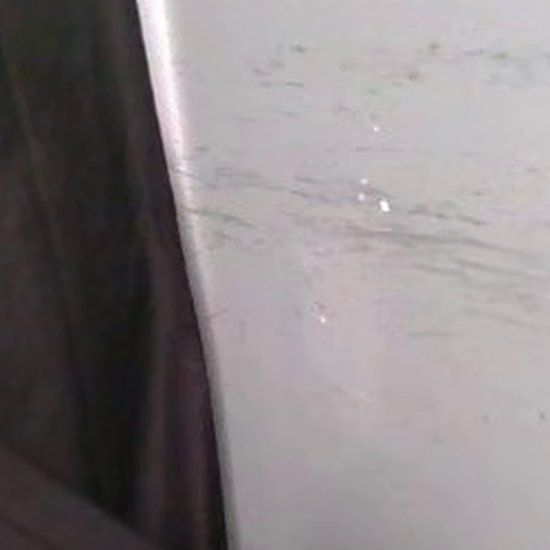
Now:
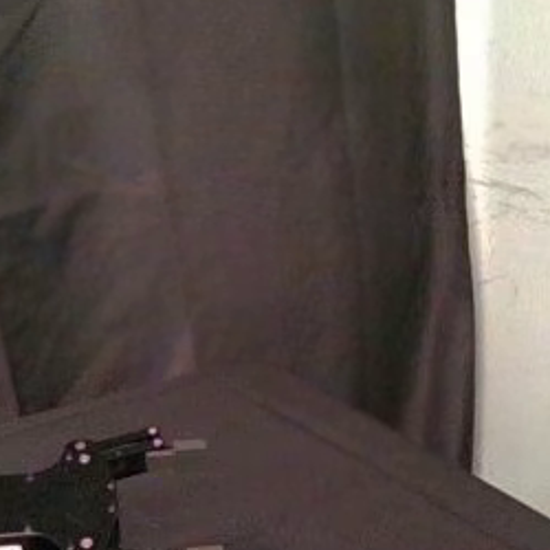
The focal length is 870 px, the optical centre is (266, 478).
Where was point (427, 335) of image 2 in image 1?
[157, 378]
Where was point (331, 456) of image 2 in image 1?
[16, 546]
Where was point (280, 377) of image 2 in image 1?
out of view
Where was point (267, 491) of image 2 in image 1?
out of view
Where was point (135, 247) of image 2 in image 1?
out of view
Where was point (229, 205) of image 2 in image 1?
out of view
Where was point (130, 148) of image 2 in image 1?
out of view
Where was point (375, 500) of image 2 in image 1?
out of view
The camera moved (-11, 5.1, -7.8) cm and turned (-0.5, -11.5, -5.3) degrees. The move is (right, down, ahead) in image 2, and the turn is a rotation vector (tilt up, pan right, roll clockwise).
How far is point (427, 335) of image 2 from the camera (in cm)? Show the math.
Match in image 1: (157, 378)
Lens distortion: small
Without the rotation = (157, 378) rotated by (0.5, 11.5, 5.3) degrees = (342, 369)
Shift in x = 342 - 427 = -85 px
Pixels from centre = 342 - 266 = 76 px
Depth = (focal length * move right - pixels from centre * move ahead) / shift = (870 * (-11) - 76 * (-7.8)) / (-85) = (-9570 - (-592.8)) / (-85) = -8977.2 / (-85) = 105.6 cm
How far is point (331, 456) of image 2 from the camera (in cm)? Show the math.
Match in image 1: (16, 546)
Lens distortion: small
Without the rotation = (16, 546) rotated by (0.5, 11.5, 5.3) degrees = (192, 521)
Shift in x = 192 - 331 = -139 px
Pixels from centre = 192 - 266 = -74 px
Depth = (focal length * move right - pixels from centre * move ahead) / shift = (870 * (-11) - (-74) * (-7.8)) / (-139) = (-9570 - 577.2) / (-139) = -10147.2 / (-139) = 73.0 cm
